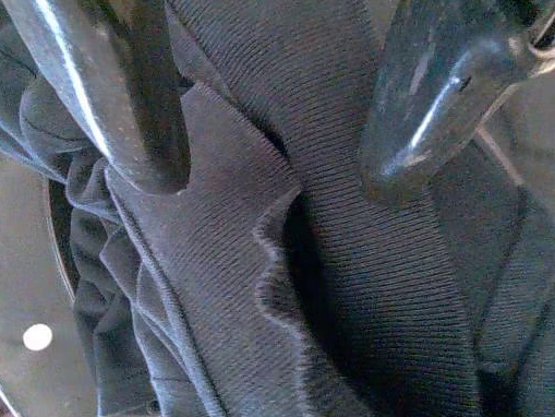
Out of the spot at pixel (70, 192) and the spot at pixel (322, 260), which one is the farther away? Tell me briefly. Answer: I think the spot at pixel (70, 192).
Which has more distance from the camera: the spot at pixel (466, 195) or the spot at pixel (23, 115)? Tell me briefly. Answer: The spot at pixel (23, 115), by depth.
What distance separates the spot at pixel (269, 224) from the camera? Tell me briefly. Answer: Somewhere near 102 mm.
